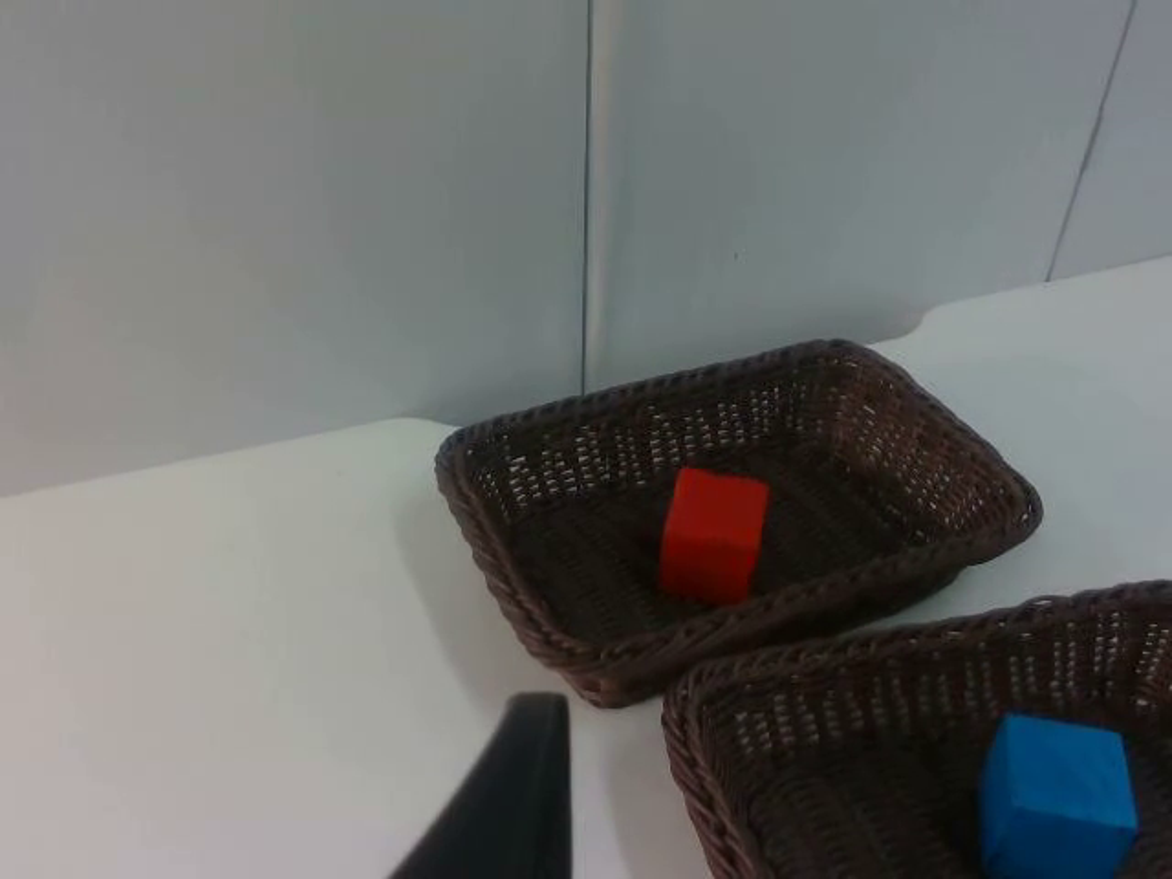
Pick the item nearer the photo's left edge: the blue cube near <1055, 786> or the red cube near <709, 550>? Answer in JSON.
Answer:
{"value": "the red cube"}
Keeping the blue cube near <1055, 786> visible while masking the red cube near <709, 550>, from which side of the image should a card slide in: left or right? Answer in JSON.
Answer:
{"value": "left"}
